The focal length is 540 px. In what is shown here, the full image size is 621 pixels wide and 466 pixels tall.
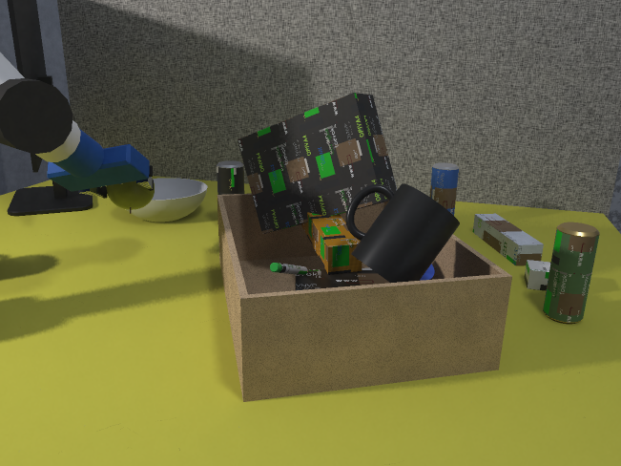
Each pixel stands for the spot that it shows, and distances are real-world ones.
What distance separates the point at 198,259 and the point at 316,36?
66.3cm

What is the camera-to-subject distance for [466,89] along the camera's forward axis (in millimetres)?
1260

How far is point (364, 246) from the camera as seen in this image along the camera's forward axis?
2.028 ft

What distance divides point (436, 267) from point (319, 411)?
30.1 centimetres

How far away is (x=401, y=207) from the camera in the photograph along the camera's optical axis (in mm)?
610

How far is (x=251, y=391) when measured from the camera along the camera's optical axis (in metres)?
0.574

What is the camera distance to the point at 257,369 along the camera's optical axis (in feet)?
1.860

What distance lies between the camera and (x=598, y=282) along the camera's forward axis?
34.87 inches

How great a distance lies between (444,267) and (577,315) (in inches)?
7.64

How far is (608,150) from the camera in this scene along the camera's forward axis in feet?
4.007

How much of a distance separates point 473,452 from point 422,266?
0.198 m

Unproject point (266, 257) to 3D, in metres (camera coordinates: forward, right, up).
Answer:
(0.952, -0.076, -0.043)

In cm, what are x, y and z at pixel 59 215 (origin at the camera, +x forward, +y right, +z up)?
(118.5, -53.9, 3.8)

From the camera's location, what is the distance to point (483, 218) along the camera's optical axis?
1079mm

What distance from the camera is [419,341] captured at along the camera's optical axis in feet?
1.970

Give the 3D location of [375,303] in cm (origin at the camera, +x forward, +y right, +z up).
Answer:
(57.2, 6.9, -7.4)

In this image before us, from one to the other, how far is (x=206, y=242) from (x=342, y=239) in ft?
1.340

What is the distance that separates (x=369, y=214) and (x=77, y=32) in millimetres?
1018
